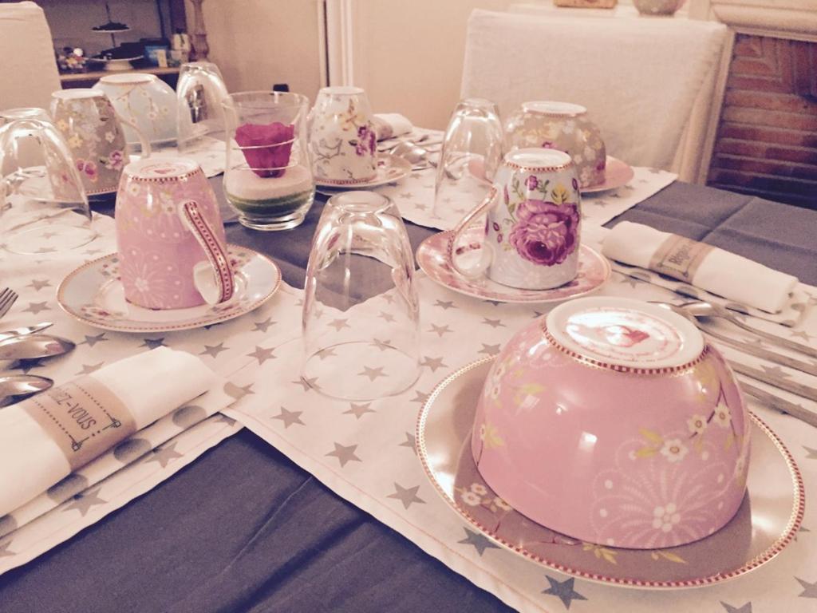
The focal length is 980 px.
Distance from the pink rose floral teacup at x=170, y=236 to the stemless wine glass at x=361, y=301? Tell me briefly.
Approximately 12.2 cm.
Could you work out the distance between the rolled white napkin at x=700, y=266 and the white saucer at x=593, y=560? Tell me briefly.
Best guess: 29.1 cm.
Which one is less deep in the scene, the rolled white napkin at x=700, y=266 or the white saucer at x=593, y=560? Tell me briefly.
The white saucer is closer to the camera.
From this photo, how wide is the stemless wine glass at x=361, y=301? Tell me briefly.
Looks like 6.6 cm.
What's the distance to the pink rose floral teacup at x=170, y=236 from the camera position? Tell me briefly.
The pink rose floral teacup at x=170, y=236 sits about 57.3 cm away.
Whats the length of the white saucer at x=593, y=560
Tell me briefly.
16.5 cm end to end.
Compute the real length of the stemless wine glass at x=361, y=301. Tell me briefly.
Around 12.2 cm long.
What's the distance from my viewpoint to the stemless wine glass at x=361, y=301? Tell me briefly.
It's 61.1 cm away.
